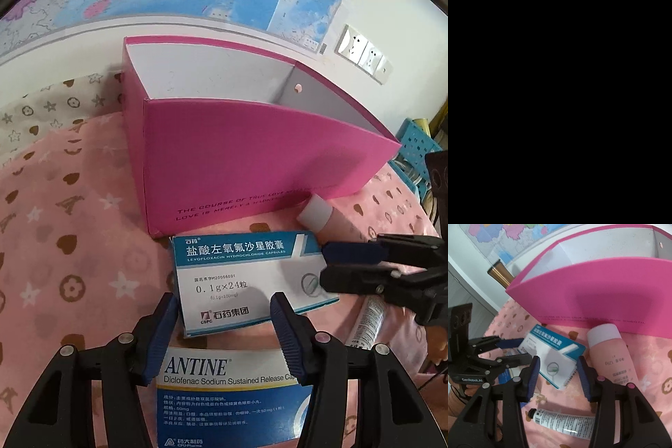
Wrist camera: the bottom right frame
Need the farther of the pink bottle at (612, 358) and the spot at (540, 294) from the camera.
the spot at (540, 294)
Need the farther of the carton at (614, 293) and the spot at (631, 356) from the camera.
the spot at (631, 356)
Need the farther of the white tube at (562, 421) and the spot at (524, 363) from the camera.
the spot at (524, 363)
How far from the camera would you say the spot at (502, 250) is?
34 centimeters
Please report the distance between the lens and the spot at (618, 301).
8 centimeters
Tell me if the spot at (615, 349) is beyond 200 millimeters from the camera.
no
